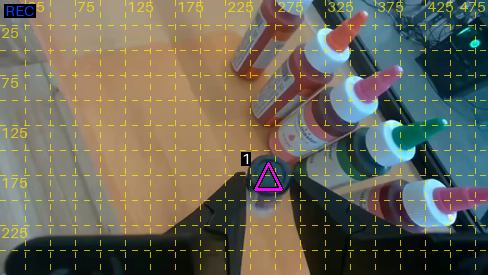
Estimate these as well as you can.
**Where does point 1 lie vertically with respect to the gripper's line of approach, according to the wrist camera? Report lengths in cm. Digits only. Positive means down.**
-0.4

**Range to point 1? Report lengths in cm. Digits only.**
10.4

